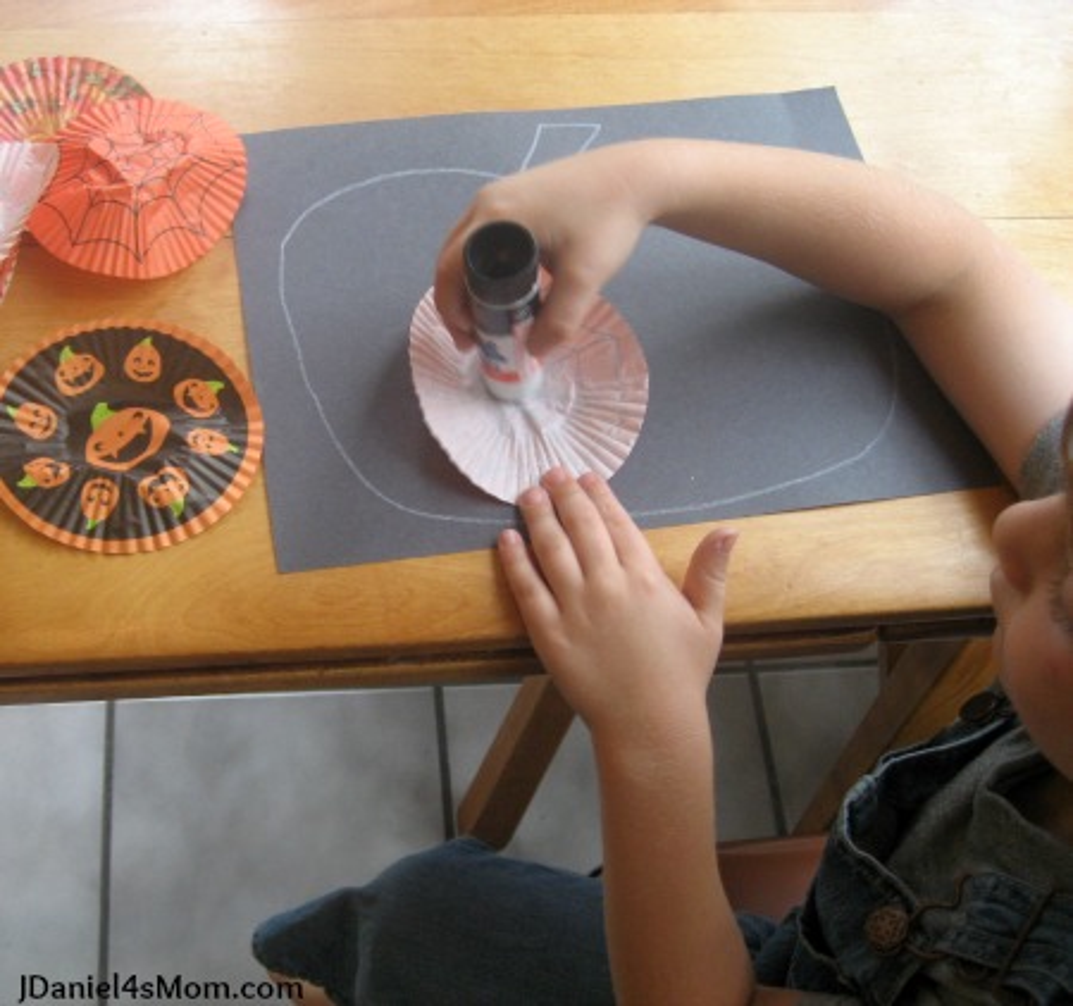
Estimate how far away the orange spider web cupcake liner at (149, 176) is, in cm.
74.5
